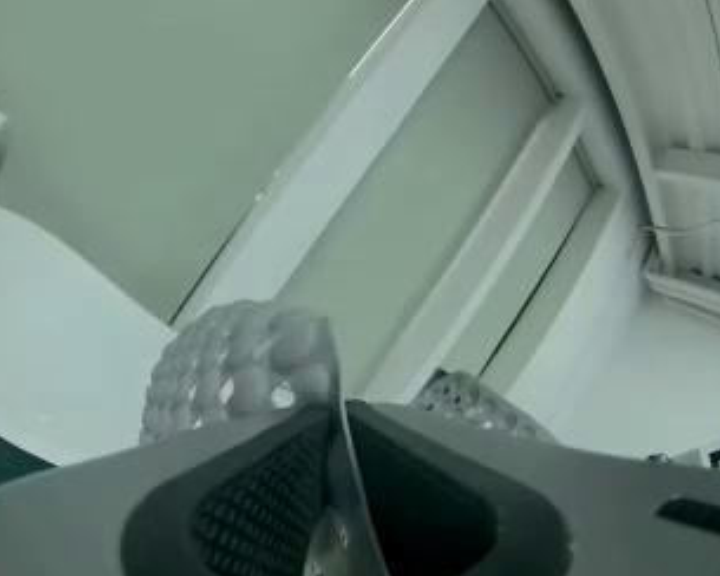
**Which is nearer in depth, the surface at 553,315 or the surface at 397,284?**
surface at 397,284

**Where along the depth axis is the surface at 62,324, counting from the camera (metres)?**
0.801

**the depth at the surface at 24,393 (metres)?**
0.722

